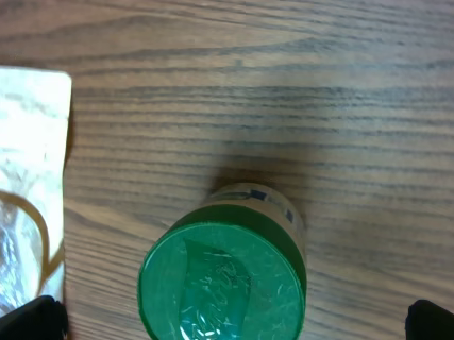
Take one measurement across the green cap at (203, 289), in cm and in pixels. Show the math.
True size ≈ 6.2 cm
Endpoints: (138, 286), (304, 295)
Apparent size = √((304 - 138)² + (295 - 286)²) = 166 px
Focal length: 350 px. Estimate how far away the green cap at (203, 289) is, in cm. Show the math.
Distance = focal length · true size / apparent size = 350 · 6.2 / 166 = 13.1 cm
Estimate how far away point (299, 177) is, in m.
0.20
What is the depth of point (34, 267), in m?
0.23
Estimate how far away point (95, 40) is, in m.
0.20
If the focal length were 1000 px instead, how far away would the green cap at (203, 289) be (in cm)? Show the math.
Distance = focal length · true size / apparent size = 1000 · 6.2 / 166 = 37.3 cm
